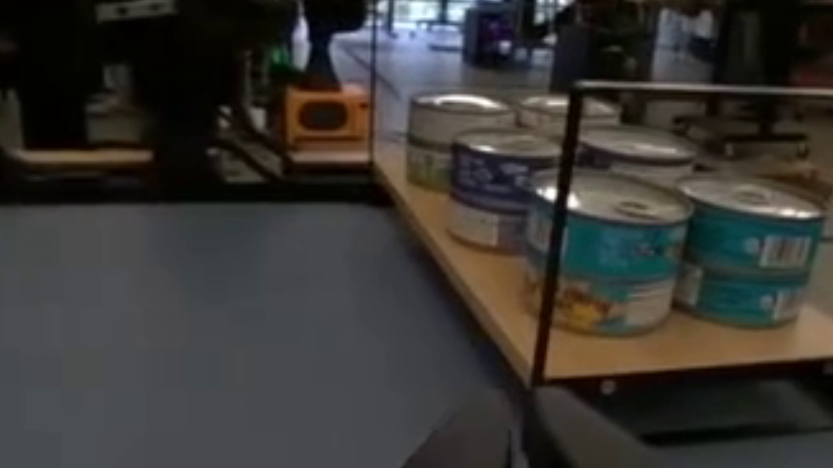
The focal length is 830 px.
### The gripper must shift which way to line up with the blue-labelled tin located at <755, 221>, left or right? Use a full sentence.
To bring the tool in line with the blue-labelled tin located at <755, 221>, nudge it right.

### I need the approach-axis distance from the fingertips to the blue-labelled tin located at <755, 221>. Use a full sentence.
Depth-wise, along the approach, the blue-labelled tin located at <755, 221> lies in front of the fingers by 12.5 inches.

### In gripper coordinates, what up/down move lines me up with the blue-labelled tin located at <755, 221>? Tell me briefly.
Shift 2.6 inches down.

